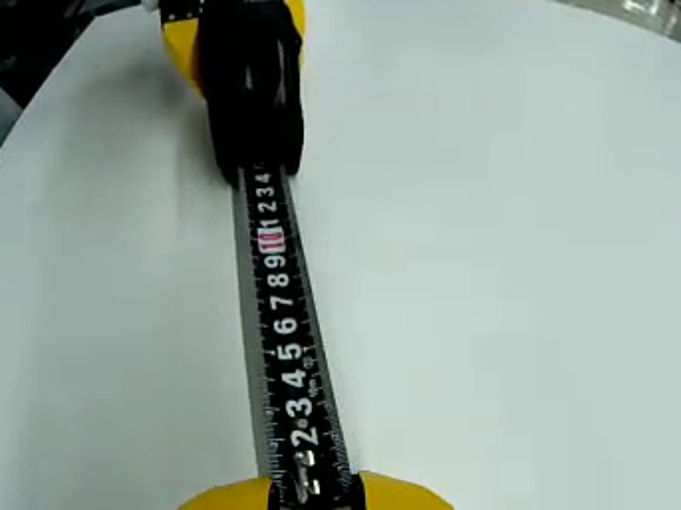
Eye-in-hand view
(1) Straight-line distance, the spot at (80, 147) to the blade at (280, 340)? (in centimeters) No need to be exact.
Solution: 21 cm
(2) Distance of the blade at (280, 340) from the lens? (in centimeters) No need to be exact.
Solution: 14 cm
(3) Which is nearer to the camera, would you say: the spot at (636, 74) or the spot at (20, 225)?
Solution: The spot at (20, 225)
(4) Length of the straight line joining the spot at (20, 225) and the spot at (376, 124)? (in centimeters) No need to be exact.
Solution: 23 cm
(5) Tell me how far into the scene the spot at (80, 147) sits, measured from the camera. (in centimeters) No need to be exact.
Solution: 24 cm
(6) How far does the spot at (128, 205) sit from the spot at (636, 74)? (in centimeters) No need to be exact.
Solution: 51 cm
